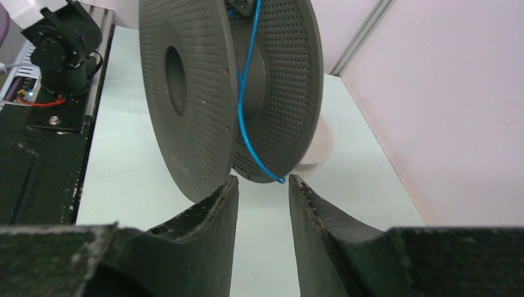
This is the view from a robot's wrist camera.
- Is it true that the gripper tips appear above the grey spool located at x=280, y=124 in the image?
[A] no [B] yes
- A
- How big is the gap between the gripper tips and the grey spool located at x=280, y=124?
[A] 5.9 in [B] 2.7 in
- B
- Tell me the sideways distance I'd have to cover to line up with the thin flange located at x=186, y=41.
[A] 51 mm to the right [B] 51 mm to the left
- B
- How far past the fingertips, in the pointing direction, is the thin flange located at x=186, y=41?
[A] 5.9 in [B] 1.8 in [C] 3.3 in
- C
